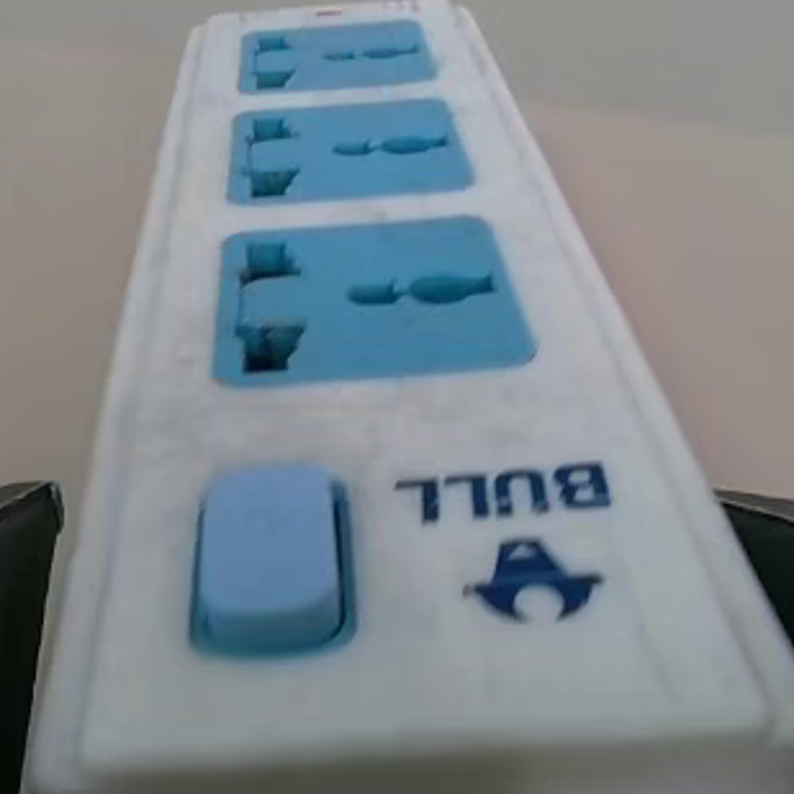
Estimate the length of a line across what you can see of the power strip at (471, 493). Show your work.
Real size ≈ 5.5 cm
Edge pixels: (101, 423), (735, 544)
Size in the image = √((735 - 101)² + (544 - 423)²) = 645 px
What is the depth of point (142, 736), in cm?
6.7
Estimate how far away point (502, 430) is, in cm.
8.9
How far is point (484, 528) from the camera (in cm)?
8.0
